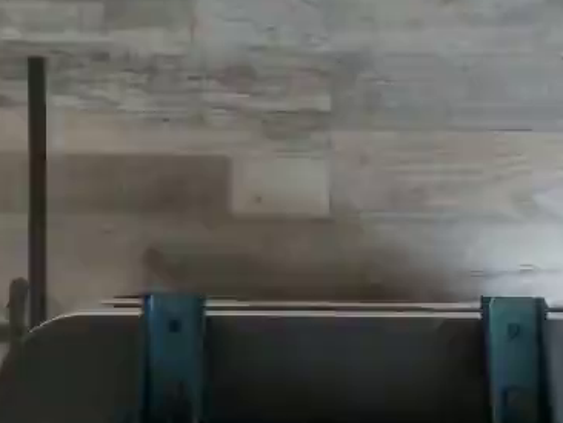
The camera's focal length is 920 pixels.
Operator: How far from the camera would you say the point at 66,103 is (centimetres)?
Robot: It's roughly 99.7 cm from the lens.
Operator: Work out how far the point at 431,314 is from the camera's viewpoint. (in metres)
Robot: It's 0.662 m away.
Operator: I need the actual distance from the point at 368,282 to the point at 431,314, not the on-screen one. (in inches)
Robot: Around 13.1 in, point to point.
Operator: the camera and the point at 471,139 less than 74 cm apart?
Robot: no
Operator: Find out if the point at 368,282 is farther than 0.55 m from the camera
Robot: yes
